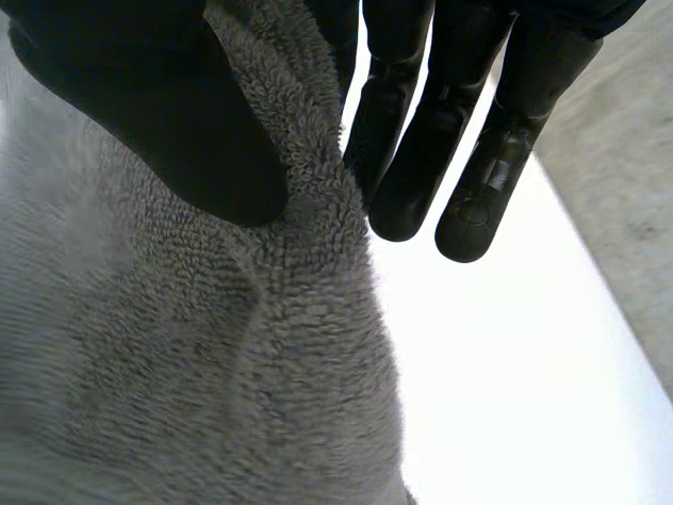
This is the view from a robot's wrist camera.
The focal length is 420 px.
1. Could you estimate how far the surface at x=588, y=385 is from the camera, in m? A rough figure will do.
0.43 metres
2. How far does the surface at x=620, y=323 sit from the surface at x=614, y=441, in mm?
198 millimetres
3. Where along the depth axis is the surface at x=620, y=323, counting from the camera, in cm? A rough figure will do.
55 centimetres
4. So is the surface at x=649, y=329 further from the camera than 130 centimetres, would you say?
nope
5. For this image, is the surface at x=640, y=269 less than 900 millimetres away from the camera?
yep
